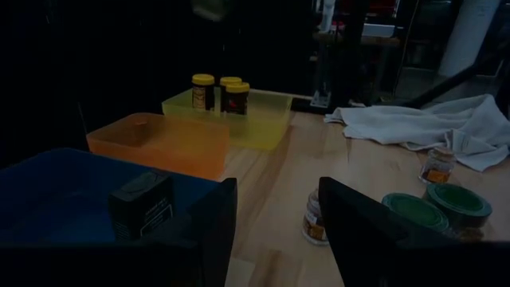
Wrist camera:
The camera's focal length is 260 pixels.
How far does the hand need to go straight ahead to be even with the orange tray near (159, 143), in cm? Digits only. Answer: 37.2
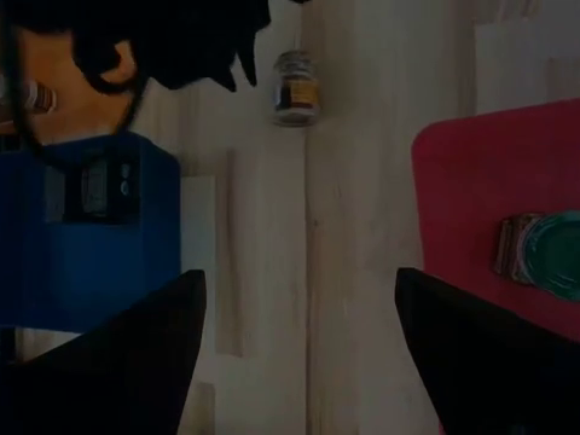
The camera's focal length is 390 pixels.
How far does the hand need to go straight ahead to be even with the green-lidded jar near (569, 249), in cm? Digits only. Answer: 8.2
